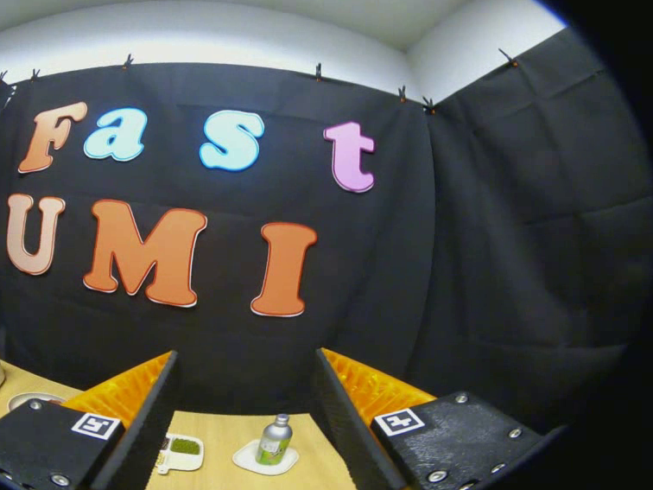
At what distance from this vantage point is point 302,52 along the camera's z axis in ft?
3.246

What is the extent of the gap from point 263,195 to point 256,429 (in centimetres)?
73.4

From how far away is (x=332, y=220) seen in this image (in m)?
0.830

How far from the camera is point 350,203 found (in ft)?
2.796

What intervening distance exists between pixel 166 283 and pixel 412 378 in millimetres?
883

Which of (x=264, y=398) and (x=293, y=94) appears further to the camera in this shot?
(x=293, y=94)

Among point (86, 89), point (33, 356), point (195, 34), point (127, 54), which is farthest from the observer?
point (195, 34)

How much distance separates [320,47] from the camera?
1042 millimetres

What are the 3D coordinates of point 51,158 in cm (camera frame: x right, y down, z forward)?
(-85.7, -33.2, 54.5)

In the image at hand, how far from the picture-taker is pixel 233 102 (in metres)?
0.755

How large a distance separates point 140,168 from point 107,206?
162 mm

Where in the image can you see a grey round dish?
[19, 400]

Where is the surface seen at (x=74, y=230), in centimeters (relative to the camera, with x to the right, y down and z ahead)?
(-71.6, -4.7, 58.0)

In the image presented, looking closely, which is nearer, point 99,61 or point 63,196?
point 63,196

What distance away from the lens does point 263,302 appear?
75.4cm

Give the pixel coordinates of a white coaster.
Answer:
(247,459)

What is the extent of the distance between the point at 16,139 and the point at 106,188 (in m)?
0.550

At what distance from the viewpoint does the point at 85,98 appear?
58.1 cm

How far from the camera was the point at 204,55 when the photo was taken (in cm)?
79.4
